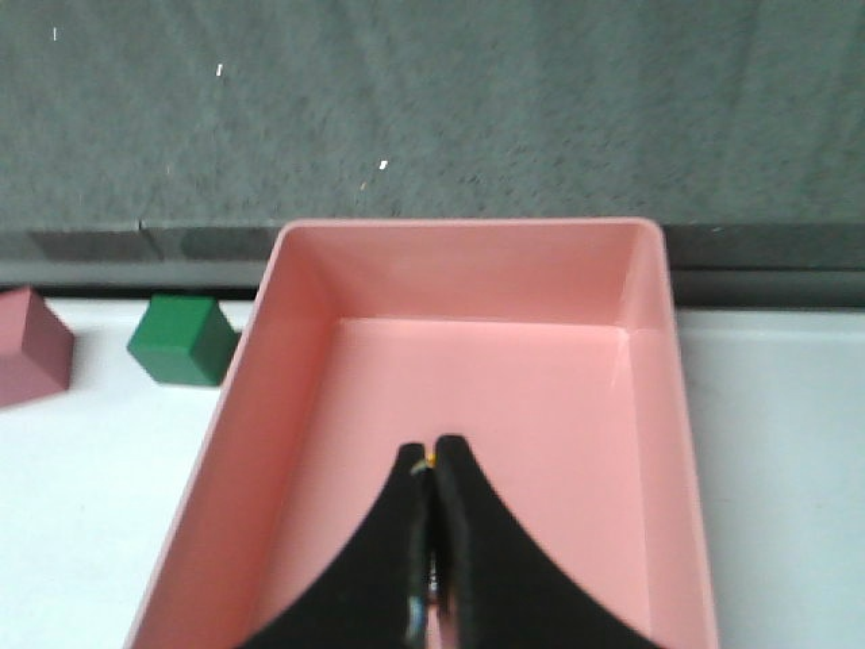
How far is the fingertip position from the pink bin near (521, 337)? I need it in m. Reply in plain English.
Roughly 0.350 m.
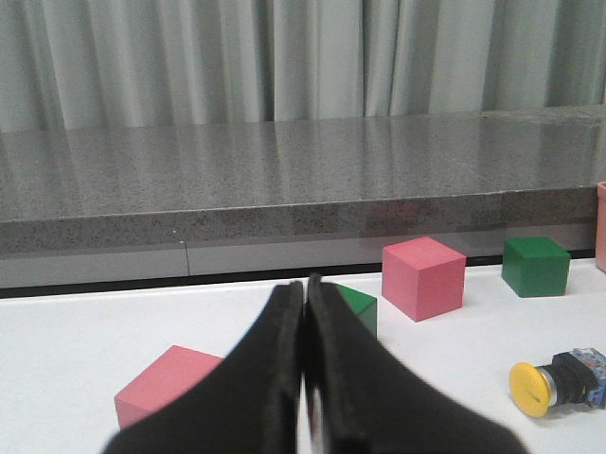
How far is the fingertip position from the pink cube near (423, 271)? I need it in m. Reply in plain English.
Roughly 0.364 m.
